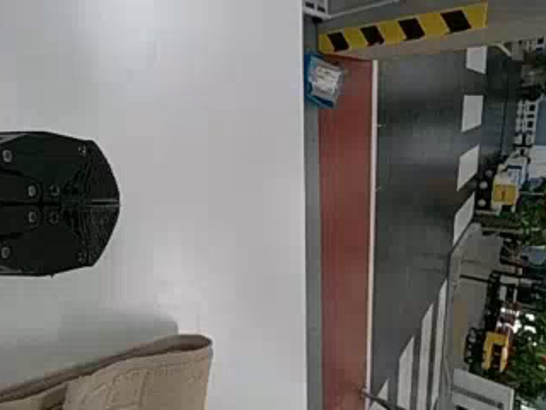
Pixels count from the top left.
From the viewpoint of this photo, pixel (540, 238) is 770.3 centimeters away.
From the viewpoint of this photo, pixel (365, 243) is 311.1 centimeters away.
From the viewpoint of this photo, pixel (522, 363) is 847.9 centimeters away.
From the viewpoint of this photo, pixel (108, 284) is 28.8 centimeters away.
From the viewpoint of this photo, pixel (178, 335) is 34.9 centimeters away.
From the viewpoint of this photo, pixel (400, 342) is 425.1 centimeters away.
